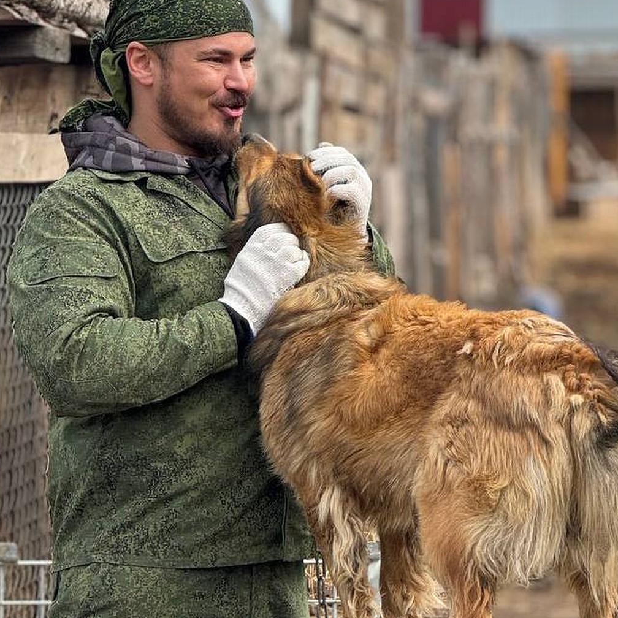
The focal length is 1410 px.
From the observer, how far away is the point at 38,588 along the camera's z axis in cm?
542

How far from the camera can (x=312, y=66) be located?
33.8ft

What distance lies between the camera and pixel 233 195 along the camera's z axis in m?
3.77

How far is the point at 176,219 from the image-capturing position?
357 centimetres

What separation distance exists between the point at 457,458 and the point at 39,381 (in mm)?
991

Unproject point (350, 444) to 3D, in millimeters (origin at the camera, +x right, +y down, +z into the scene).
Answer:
(100, 328, 3400)

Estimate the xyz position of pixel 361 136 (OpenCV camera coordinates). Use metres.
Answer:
(0.45, -1.49, 12.19)

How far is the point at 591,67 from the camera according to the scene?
29101mm

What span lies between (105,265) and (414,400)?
80 cm

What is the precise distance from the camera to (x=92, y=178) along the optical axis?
11.6 ft

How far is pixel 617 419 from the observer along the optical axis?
3154 mm

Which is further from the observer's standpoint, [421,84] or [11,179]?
[421,84]

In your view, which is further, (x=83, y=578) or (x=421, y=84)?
(x=421, y=84)

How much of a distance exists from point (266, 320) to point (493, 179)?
53.0 ft

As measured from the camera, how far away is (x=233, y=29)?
3600mm

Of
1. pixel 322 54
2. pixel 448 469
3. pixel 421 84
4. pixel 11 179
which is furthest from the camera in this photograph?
pixel 421 84

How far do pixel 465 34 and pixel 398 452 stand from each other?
22.7 meters

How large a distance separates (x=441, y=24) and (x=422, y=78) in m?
36.3

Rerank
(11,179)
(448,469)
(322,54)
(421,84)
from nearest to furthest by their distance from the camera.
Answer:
(448,469), (11,179), (322,54), (421,84)

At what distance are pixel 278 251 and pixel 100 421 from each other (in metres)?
0.62

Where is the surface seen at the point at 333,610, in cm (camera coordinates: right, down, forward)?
(8, 97, 454)

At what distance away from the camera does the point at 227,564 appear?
11.7 feet

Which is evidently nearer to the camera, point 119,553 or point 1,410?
point 119,553
